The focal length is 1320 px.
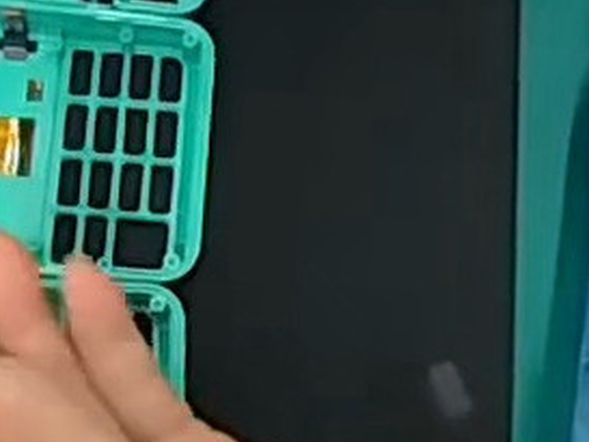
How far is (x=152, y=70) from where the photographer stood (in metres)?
0.373

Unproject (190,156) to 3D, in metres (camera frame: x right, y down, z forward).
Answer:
(-0.029, -0.018, 0.363)

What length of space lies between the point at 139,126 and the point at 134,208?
0.024m

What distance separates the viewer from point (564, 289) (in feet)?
1.368

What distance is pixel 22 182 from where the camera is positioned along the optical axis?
360 millimetres

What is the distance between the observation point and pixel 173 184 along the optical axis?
363mm

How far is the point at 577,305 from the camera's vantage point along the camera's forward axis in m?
0.412

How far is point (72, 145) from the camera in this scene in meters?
0.365

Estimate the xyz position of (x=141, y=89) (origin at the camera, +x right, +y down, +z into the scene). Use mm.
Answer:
(-43, -37, 372)

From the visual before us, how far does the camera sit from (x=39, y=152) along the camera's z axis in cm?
36.3

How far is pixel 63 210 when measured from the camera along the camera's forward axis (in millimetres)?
360

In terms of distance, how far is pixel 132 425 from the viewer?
0.973 feet

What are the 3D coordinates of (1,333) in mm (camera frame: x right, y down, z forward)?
(-66, 25, 293)
